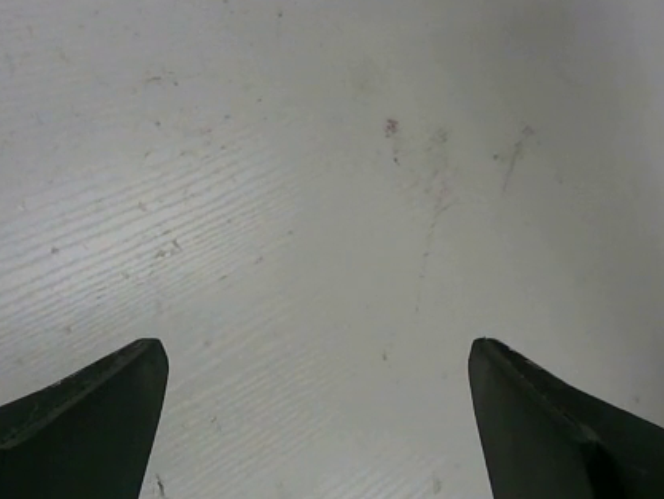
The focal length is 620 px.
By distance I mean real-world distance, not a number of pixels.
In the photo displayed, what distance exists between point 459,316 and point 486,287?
0.084ft

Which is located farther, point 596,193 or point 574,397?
point 596,193

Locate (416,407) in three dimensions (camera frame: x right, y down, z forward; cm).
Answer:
(3.8, 7.1, 27.4)

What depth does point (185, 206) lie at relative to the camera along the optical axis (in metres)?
0.251

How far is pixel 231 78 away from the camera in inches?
11.01

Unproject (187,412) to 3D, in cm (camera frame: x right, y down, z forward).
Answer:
(-5.4, 6.0, 22.7)

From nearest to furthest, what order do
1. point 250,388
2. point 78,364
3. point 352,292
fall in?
point 78,364, point 250,388, point 352,292

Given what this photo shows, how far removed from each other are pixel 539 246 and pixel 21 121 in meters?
0.259

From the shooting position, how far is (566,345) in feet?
1.083

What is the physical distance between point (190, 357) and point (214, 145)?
3.57 inches

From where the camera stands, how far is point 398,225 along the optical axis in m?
0.300

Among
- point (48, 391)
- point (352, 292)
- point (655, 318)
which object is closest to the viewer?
point (48, 391)

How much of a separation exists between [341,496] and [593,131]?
283 mm

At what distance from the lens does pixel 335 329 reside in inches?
10.50

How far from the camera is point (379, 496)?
0.253 m

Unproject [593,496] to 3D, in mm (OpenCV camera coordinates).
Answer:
(33, 31, 77)

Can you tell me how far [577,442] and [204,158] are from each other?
0.209 m

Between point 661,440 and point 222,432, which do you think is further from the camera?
point 222,432

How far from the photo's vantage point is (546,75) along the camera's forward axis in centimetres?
39.2

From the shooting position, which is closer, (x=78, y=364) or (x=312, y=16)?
(x=78, y=364)

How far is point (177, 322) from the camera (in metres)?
0.235

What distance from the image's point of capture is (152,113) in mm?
256

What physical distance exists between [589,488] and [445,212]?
246 millimetres
